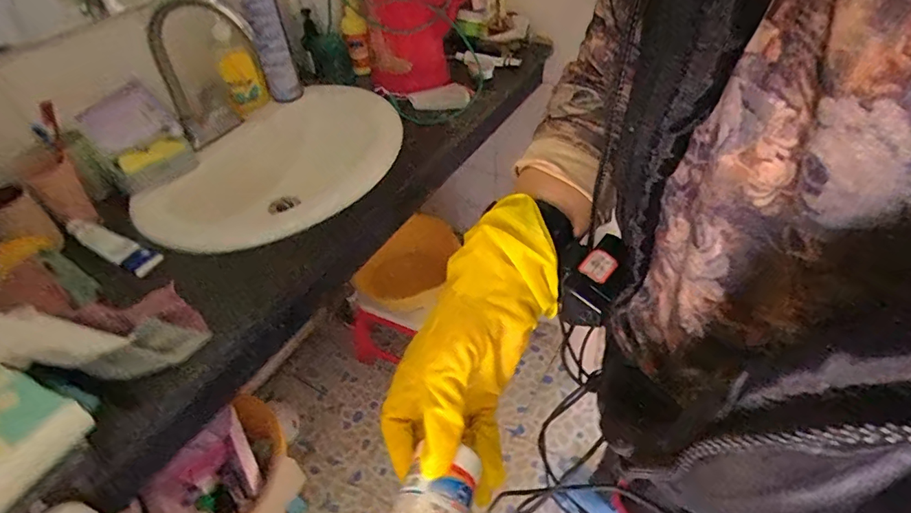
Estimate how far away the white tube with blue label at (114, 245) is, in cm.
73.1
